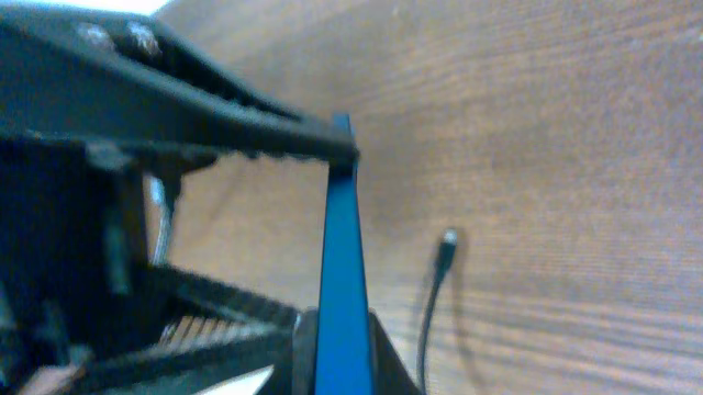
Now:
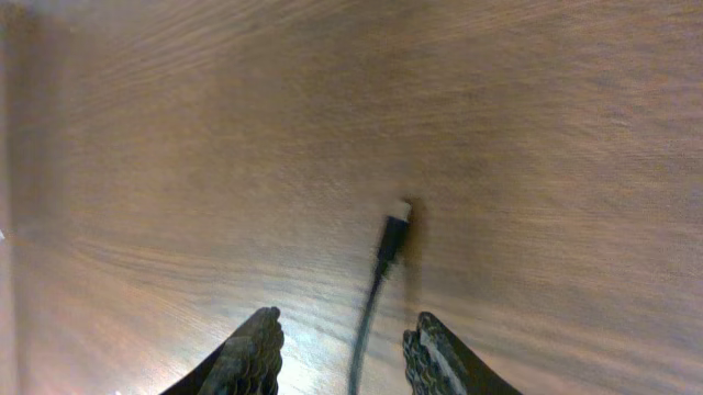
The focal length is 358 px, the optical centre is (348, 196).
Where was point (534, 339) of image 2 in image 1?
[543, 315]
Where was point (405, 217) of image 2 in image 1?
[454, 242]
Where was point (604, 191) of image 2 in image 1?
[576, 219]
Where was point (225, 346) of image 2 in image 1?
on the gripper
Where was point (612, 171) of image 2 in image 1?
[579, 208]
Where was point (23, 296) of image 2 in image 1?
hidden
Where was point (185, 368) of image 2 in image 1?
[239, 389]
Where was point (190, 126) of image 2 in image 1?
[264, 183]
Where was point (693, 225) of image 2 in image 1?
[624, 235]
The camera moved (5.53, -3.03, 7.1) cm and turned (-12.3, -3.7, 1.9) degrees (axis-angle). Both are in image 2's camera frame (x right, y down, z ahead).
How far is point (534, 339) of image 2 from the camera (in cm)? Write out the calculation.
Same point in image 1: (543, 315)
Lens distortion: small
Without the rotation = (543, 315) rotated by (12.3, 3.7, -1.9) degrees = (567, 230)
Shift in y = 230 - 339 = -109 px
Pixels from centre = 230 - 196 = 34 px
Depth = (focal length · move down - pixels from centre · move ahead) / shift = (358 · (-3.03) - 34 · 7.1) / (-109) = (-1084.74 - 241.4) / (-109) = -1326.14 / (-109) = 12.2 cm
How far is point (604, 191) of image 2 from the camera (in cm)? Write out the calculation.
Same point in image 1: (576, 219)
Lens distortion: small
Without the rotation = (576, 219) rotated by (12.3, 3.7, -1.9) degrees = (612, 133)
Shift in y = 133 - 191 = -58 px
Pixels from centre = 133 - 196 = -63 px
Depth = (focal length · move down - pixels from centre · move ahead) / shift = (358 · (-3.03) - (-63) · 7.1) / (-58) = (-1084.74 - (-447.3)) / (-58) = -637.44 / (-58) = 11.0 cm
